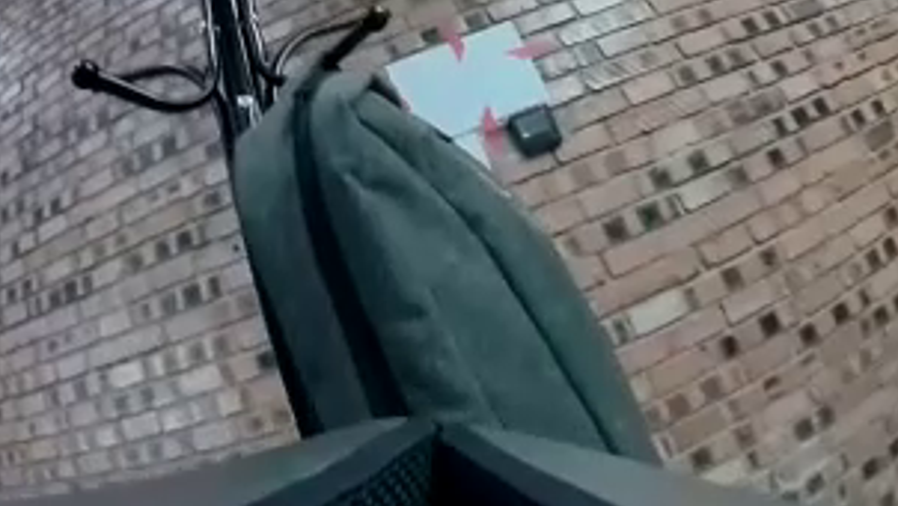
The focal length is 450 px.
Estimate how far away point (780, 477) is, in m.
0.71
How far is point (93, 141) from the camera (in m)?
0.98
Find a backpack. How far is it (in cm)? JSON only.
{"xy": [426, 281], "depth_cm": 16.2}
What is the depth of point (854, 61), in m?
0.90
